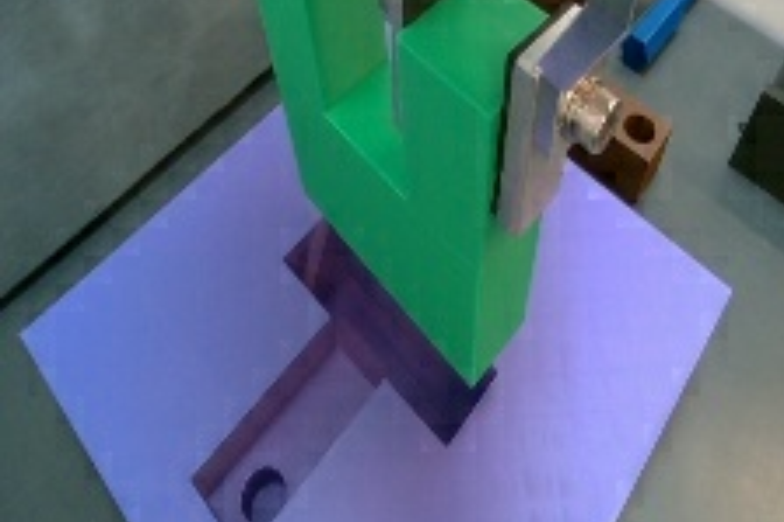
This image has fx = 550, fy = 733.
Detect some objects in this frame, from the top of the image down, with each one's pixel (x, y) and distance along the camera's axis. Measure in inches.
- brown block with hole: [638, 141], 13.6 in
- black block: [376, 334], 10.1 in

